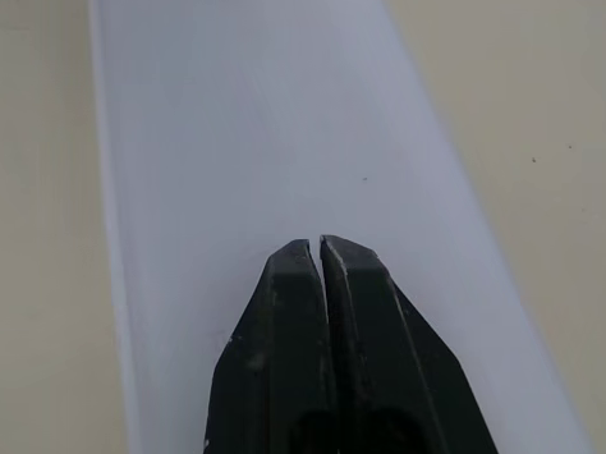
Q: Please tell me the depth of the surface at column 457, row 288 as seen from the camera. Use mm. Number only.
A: 117
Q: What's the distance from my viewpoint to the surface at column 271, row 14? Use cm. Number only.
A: 14.7
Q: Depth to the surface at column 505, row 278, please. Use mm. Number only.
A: 121
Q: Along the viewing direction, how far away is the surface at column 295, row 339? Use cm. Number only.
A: 6.7
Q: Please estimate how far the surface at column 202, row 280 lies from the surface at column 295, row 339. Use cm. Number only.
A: 4.7
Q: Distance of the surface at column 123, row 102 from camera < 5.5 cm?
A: No.
